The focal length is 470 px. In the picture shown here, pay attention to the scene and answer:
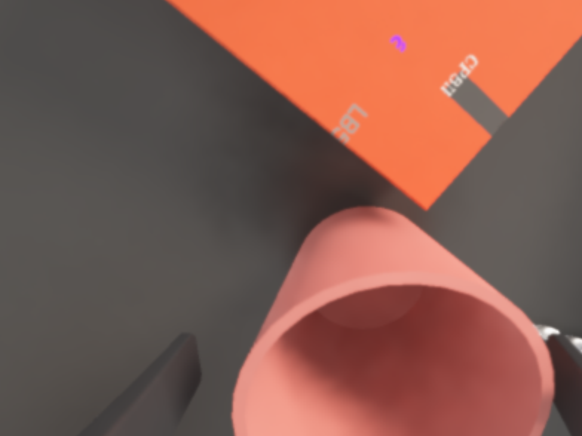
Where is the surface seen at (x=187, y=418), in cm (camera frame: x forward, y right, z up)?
(21.9, -4.7, -9.3)

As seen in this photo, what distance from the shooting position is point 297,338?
0.17m

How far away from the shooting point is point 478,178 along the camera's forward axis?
0.17m

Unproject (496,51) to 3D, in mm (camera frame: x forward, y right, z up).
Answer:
(124, 55, 45)

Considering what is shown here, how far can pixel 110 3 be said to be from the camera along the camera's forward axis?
0.17 meters

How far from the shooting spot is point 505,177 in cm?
17.4

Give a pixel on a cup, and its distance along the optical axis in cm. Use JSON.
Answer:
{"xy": [388, 378], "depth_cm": 16.7}

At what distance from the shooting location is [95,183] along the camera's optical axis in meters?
0.18

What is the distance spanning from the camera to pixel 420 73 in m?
0.13

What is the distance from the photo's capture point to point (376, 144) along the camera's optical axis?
134 mm

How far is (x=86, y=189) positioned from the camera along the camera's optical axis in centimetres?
18.5
